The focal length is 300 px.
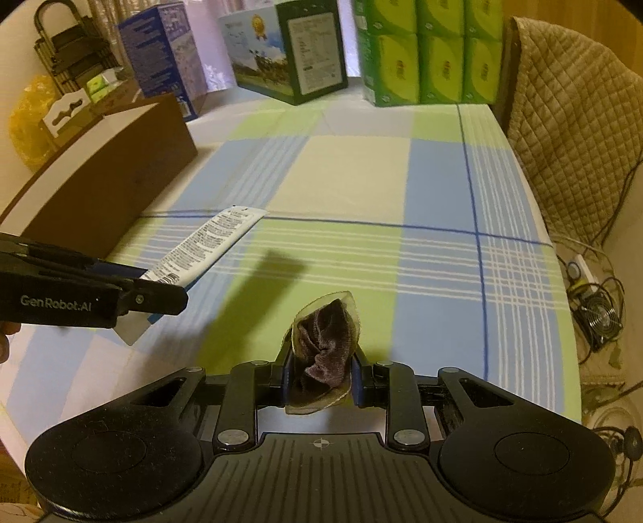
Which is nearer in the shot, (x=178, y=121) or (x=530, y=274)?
(x=530, y=274)

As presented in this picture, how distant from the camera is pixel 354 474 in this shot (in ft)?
0.156

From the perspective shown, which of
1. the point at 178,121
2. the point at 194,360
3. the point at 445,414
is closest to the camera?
the point at 445,414

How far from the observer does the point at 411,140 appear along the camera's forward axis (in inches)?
14.05

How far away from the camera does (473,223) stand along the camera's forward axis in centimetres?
26.3

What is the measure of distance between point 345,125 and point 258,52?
0.246m

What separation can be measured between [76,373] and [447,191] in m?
0.439

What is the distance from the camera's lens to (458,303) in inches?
8.64

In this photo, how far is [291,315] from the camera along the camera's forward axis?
235mm

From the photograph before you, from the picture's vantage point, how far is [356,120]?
0.404 m

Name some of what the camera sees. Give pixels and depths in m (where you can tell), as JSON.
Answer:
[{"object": "brown cardboard box", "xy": [101, 181], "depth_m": 0.276}, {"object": "small fan", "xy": [599, 318]}]

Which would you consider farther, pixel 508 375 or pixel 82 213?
pixel 82 213

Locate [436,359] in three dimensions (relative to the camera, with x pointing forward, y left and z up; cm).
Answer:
(19.7, -8.3, -5.8)

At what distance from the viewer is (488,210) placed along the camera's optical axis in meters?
0.270

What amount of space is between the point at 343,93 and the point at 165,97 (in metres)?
0.310

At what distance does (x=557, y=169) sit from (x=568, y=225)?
0.576ft

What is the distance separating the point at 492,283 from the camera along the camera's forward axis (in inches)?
8.82

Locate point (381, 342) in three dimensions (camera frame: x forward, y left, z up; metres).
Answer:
(0.212, -0.045, -0.047)
